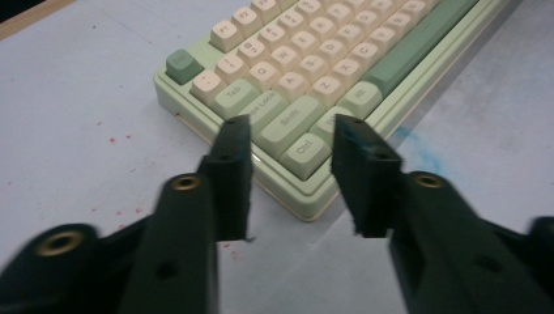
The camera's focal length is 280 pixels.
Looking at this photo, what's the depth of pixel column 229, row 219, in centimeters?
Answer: 8.5 centimeters from the camera.
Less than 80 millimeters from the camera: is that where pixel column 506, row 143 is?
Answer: No
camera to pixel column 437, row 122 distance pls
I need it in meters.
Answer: About 0.175 meters from the camera.
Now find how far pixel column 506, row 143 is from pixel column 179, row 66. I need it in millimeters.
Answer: That's roughly 199 millimeters.
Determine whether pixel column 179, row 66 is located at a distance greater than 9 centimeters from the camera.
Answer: Yes
